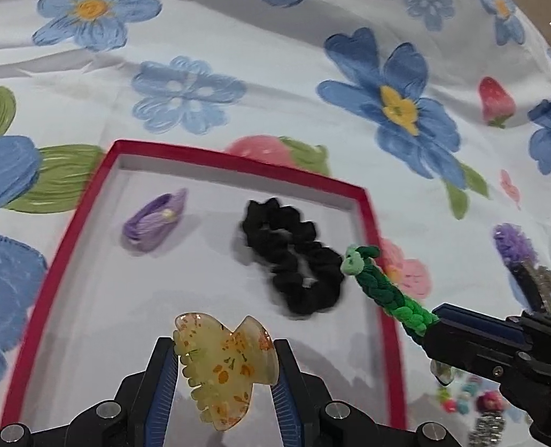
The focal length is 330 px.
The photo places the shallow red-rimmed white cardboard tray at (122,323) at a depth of 166mm.
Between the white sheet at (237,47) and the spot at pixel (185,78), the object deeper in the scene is the white sheet at (237,47).
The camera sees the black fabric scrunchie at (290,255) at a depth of 217mm.
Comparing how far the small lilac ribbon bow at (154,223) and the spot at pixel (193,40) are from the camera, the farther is the spot at pixel (193,40).
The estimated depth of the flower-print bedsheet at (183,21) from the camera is 316mm.
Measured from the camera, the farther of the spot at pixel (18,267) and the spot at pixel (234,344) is the spot at pixel (18,267).
